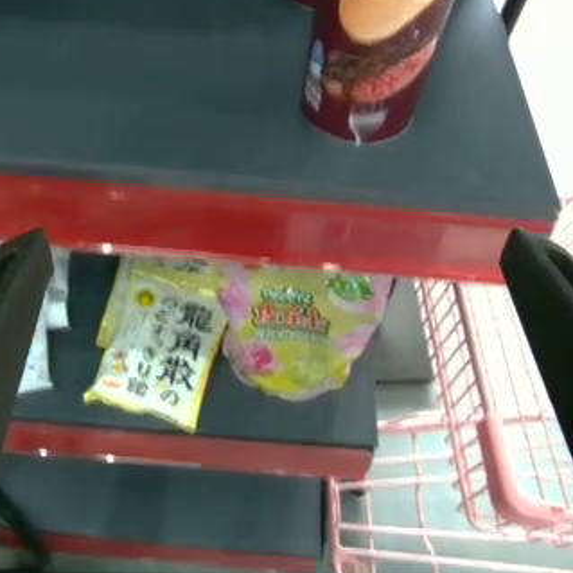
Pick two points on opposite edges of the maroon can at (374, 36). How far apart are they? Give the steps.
Physical size ≈ 6.0 cm
Opposite edges: (314, 24), (434, 49)
Size in pixels = √((434 - 314)² + (49 - 24)²) = 123 px
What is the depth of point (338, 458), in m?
0.669
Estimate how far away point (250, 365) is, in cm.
66.0
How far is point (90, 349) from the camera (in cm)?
71.6
